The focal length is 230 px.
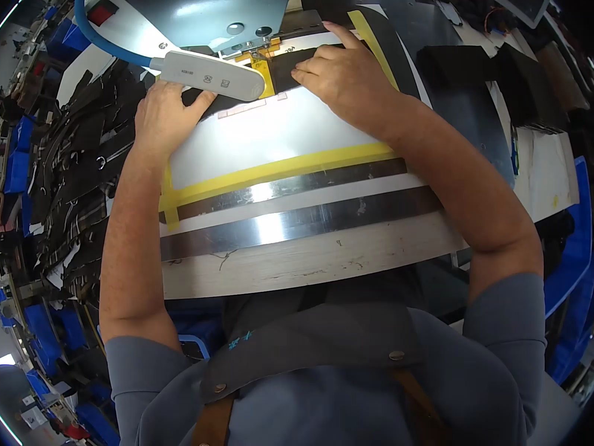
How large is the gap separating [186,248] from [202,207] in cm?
10.3

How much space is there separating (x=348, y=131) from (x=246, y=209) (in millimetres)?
165

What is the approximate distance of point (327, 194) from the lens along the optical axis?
0.916 ft

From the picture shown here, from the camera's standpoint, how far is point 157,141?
0.21 m

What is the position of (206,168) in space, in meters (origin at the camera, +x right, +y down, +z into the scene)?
(-0.123, -0.074, 0.287)

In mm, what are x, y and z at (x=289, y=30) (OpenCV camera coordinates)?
(-6, -282, 245)

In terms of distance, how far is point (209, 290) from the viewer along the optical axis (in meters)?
0.31

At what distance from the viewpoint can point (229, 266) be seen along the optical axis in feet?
1.00

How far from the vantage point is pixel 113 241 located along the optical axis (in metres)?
0.19

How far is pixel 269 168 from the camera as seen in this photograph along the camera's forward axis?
0.916 ft

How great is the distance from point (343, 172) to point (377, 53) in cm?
19.7

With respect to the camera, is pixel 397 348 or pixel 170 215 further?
pixel 170 215

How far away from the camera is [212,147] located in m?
0.28

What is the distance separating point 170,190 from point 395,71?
369 mm

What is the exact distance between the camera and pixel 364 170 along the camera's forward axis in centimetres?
27.1

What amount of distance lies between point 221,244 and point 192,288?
0.280 ft

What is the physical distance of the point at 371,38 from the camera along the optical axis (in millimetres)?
244

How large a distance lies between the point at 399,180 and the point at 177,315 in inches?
27.79

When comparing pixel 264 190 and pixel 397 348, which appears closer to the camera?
pixel 397 348

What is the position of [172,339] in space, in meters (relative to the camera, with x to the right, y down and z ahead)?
(-0.160, 0.151, 0.235)
